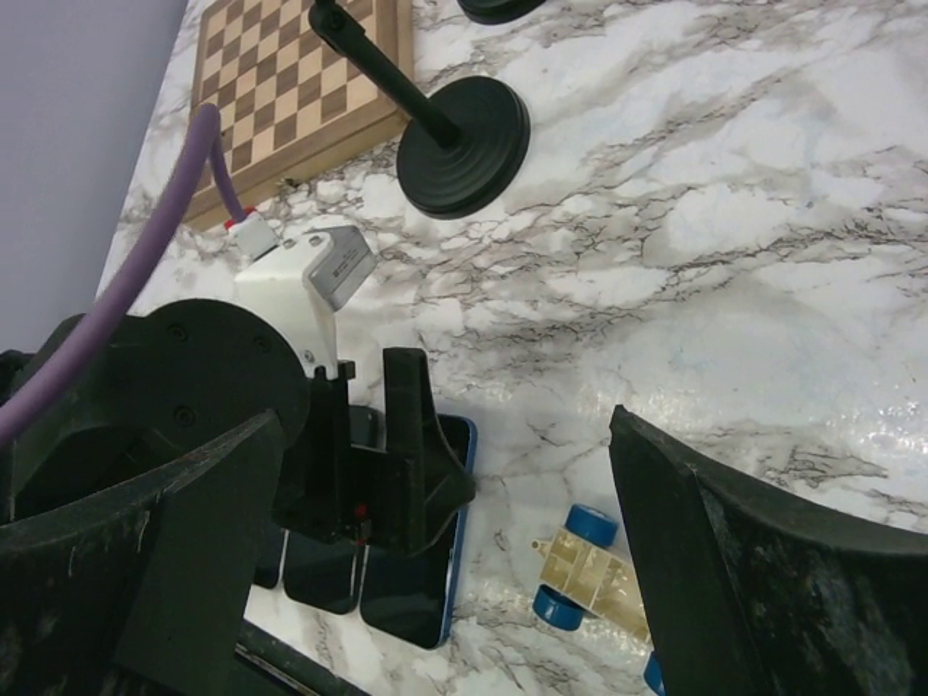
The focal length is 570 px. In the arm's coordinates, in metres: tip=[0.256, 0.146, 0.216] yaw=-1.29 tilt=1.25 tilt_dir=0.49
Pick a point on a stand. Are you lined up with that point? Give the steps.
Stand: pixel (466, 138)
Where the gripper would land if it went straight down: (649, 482)
Offset right in the image ≈ -0.098 m
Offset up in the image ≈ 0.251 m
Image right, in the arm's axes = (cos(yaw), sin(yaw)) = (cos(-1.29), sin(-1.29)) = (0.277, -0.961)
Image up, in the arm's axes = (-sin(yaw), cos(yaw)) = (0.961, 0.277)
Move = offset right × image right + offset up × image up = -0.098 × (0.277, -0.961) + 0.251 × (0.961, 0.277) = (0.214, 0.164) m
Target = tip + move = (0.256, 0.146) + (0.214, 0.164) = (0.470, 0.310) m
Length of the move = √(0.214² + 0.164²) = 0.270 m
Lined up (within 0.02 m)? 0.270 ≥ 0.02, so no
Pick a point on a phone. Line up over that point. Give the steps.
Phone: pixel (408, 595)
Where the gripper would land if it went straight down: (649, 482)
Offset right in the image ≈ -0.159 m
Offset up in the image ≈ -0.062 m
Image right, in the arm's axes = (cos(yaw), sin(yaw)) = (cos(-1.29), sin(-1.29)) = (0.277, -0.961)
Image up, in the arm's axes = (-sin(yaw), cos(yaw)) = (0.961, 0.277)
Move = offset right × image right + offset up × image up = -0.159 × (0.277, -0.961) + (-0.062) × (0.961, 0.277) = (-0.104, 0.136) m
Target = tip + move = (0.256, 0.146) + (-0.104, 0.136) = (0.152, 0.282) m
Length of the move = √((-0.104)² + 0.136²) = 0.171 m
Lined up to begin with (within 0.02 m)? 0.171 ≥ 0.02, so no
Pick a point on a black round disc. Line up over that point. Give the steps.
Black round disc: pixel (450, 181)
Where the gripper would land if it went straight down: (649, 482)
Offset right in the image ≈ -0.114 m
Offset up in the image ≈ 0.221 m
Image right, in the arm's axes = (cos(yaw), sin(yaw)) = (cos(-1.29), sin(-1.29)) = (0.277, -0.961)
Image up, in the arm's axes = (-sin(yaw), cos(yaw)) = (0.961, 0.277)
Move = offset right × image right + offset up × image up = -0.114 × (0.277, -0.961) + 0.221 × (0.961, 0.277) = (0.181, 0.171) m
Target = tip + move = (0.256, 0.146) + (0.181, 0.171) = (0.437, 0.317) m
Length of the move = √(0.181² + 0.171²) = 0.249 m
Lined up to begin with (within 0.02 m)? 0.249 ≥ 0.02, so no
